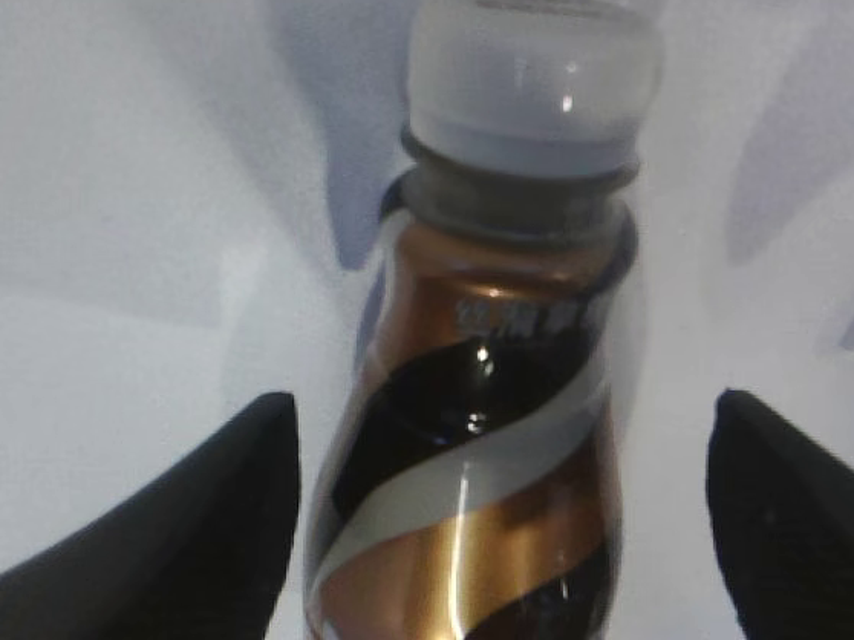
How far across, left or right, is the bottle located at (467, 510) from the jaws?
Looks like 0.6cm left.
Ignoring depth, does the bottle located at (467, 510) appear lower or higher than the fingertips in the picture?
The bottle located at (467, 510) is lower in the picture.
